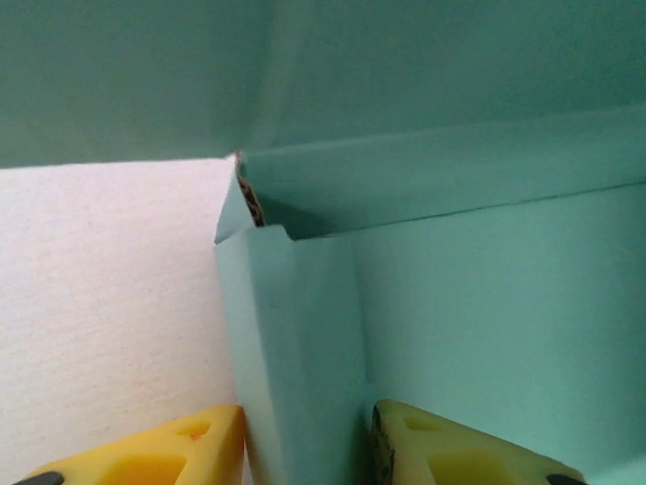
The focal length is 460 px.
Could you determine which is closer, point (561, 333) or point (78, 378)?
point (78, 378)

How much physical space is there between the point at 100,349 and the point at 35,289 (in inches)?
0.71

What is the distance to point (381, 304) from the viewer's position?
11.2 centimetres

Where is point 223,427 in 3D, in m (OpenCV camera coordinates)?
(-0.017, 0.032, 0.078)

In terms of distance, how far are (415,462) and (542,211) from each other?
0.09 metres

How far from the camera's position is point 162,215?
3.85 inches

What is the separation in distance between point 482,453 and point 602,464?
3.42 inches

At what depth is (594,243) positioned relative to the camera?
132 millimetres

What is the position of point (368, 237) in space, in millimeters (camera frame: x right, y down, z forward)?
(11, -1, 112)

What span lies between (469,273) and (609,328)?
4.9 cm

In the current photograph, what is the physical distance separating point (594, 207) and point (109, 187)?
128 millimetres

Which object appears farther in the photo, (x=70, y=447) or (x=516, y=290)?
(x=516, y=290)

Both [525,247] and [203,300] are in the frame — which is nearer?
[203,300]

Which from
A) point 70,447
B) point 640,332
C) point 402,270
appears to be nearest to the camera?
point 70,447

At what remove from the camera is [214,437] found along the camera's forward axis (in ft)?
0.24

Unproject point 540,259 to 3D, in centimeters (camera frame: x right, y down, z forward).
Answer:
(5.9, 0.5, 12.6)

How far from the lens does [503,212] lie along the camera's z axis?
0.12 metres

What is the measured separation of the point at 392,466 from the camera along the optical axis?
0.226ft

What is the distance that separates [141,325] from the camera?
9.5cm

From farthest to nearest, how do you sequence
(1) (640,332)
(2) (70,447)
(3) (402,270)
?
(1) (640,332), (3) (402,270), (2) (70,447)

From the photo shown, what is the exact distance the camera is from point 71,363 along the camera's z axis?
0.09 m

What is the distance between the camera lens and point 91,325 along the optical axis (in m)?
0.09

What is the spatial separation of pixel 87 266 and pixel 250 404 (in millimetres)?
45
